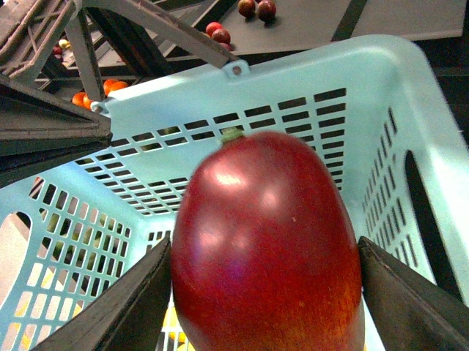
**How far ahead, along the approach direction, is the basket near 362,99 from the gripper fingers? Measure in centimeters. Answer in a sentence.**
In the gripper's forward direction, the gap from the tips to the basket near 362,99 measures 15.1 centimeters.

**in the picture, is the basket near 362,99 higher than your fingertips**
Yes.

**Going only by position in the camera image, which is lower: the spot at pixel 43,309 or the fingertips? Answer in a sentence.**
In the camera image, the spot at pixel 43,309 appears lower than the fingertips.

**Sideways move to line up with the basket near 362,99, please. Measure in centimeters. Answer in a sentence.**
The sideways correction needed to align the end effector with the basket near 362,99 is 9.1 centimeters right.

